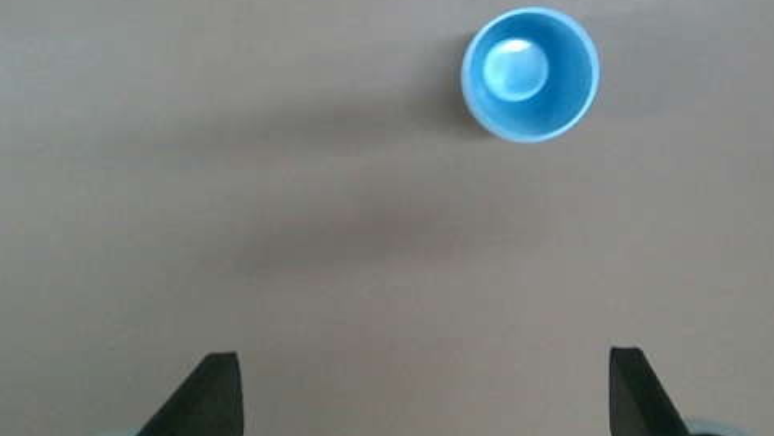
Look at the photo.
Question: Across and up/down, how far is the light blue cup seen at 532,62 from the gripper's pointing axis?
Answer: To line the gripper up with the light blue cup seen at 532,62 in its own frame, it should move 2.5 in to the right and 3.0 in up.

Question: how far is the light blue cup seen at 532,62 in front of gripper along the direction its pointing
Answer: About 12.4 in.

